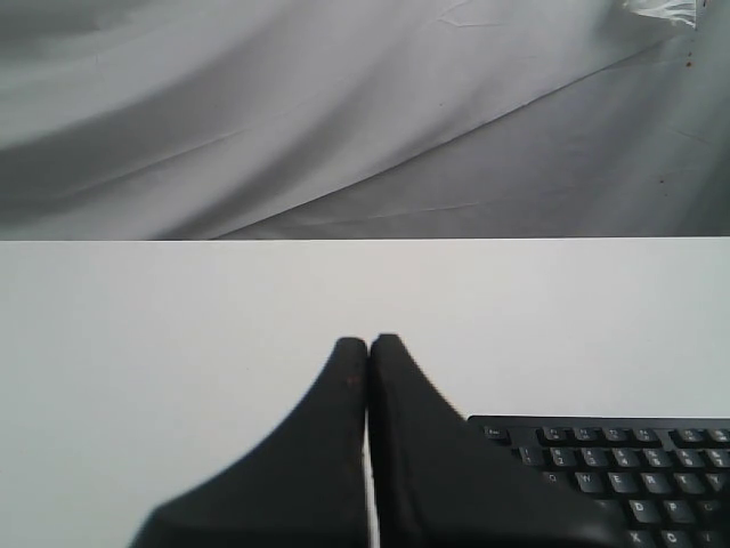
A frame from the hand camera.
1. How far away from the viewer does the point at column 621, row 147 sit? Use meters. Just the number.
1.140
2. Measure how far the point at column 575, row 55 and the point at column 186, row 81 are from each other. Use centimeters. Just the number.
72.2
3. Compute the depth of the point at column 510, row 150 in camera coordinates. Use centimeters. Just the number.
115.2
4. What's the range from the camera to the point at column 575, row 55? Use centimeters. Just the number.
105.3
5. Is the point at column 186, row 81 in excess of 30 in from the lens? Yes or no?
Yes
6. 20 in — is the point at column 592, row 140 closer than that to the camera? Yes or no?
No
